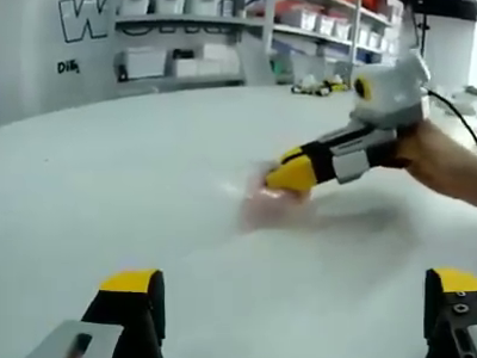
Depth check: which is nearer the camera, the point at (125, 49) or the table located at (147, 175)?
Closer: the table located at (147, 175)
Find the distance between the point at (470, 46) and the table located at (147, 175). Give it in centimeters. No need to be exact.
~567 cm
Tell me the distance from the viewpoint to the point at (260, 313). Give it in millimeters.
157 mm.
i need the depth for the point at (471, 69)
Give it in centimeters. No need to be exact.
Roughly 292 cm from the viewpoint.
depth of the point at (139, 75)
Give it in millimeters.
About 2064 mm from the camera.
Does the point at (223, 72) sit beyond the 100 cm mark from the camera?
Yep.
